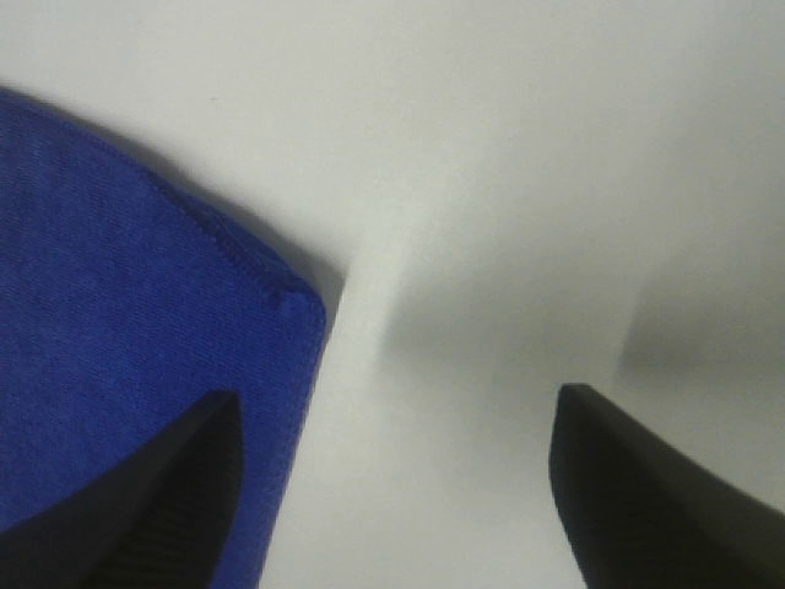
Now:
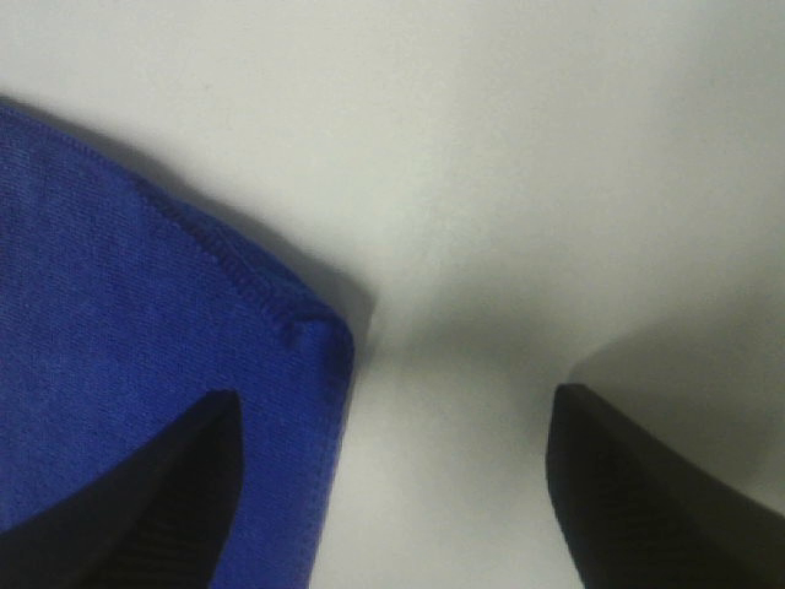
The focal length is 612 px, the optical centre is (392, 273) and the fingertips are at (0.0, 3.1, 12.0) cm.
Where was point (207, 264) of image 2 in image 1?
[206, 244]
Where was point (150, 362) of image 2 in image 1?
[142, 331]
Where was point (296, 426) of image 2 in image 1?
[271, 386]
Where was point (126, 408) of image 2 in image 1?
[117, 372]
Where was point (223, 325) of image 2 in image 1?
[212, 299]
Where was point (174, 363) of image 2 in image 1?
[165, 332]
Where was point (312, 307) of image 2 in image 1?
[294, 280]
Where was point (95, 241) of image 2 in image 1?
[101, 223]
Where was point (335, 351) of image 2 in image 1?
[312, 319]
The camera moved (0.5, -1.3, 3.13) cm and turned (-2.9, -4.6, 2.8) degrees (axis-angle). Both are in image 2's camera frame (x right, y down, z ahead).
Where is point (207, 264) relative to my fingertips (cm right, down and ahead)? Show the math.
In image 1: (206, 244)
Lens distortion: small
Without the rotation = (206, 244) rotated by (2.9, 4.6, -2.8) degrees = (256, 222)
Disparity in x = 256 - 207 = 49 px
Pixels from centre = 256 - 392 = -136 px
Depth = (focal length * move right - pixels from centre * move ahead) / disparity = (612 * 0.5 - (-136) * 3.13) / 49 = (306 - (-425.68)) / 49 = 731.68 / 49 = 14.9 cm
Right of the camera = (x - centre x) * depth / focal length = (207 - 392) * 14.9 / 612 = -4.5 cm
Down from the camera = (y - centre y) * depth / focal length = (264 - 273) * 14.9 / 612 = -0.2 cm
From the fingertips = (right, down, depth) - fingertips = (-4.5, -0.2, 14.9) - (0.0, 3.1, 12.0) = (-4.5, -3.3, 2.9) cm
Would closing now pinch that exact spot? no
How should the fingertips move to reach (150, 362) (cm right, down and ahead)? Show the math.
In image 1: (142, 331)
Lens distortion: small
Without the rotation = (142, 331) rotated by (2.9, 4.6, -2.8) degrees = (201, 309)
Disparity in y = 309 - 362 = -53 px
Pixels from centre = 309 - 273 = 36 px
Depth = (focal length * move down - pixels from centre * move ahead) / disparity = (612 * (-1.3) - 36 * 3.13) / (-53) = (-795.6 - 112.68) / (-53) = -908.28 / (-53) = 17.1 cm
Right of the camera = (x - centre x) * depth / focal length = (150 - 392) * 17.1 / 612 = -6.8 cm
Down from the camera = (y - centre y) * depth / focal length = (362 - 273) * 17.1 / 612 = 2.5 cm
From the fingertips = (right, down, depth) - fingertips = (-6.8, 2.5, 17.1) - (0.0, 3.1, 12.0) = (-6.8, -0.6, 5.1) cm
Would closing now pinch that exact spot? no
